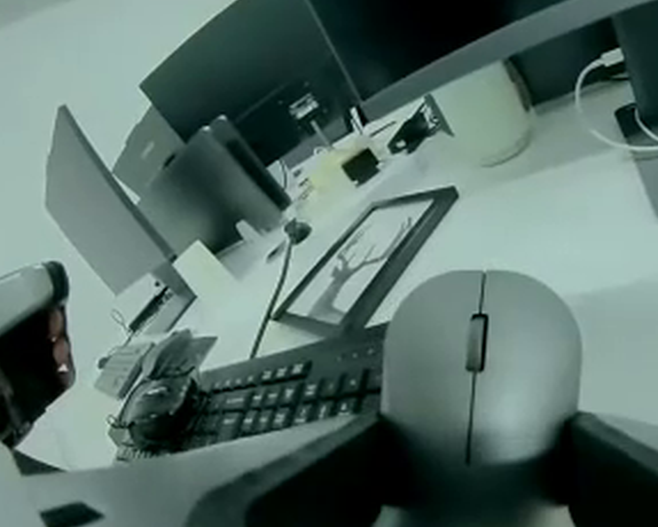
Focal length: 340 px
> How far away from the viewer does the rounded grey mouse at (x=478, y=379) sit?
Estimated at 95 mm.
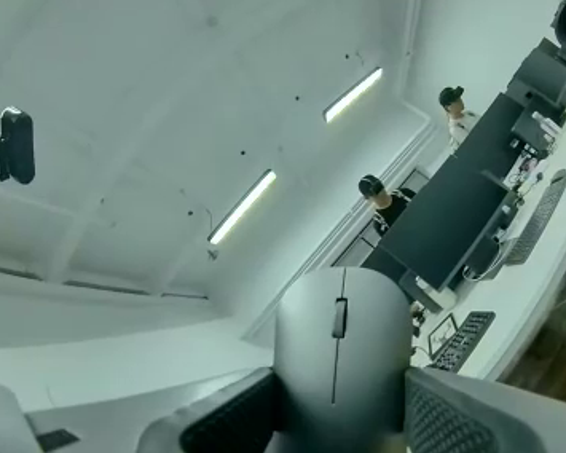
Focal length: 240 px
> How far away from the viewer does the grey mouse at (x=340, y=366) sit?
Estimated at 90 mm.
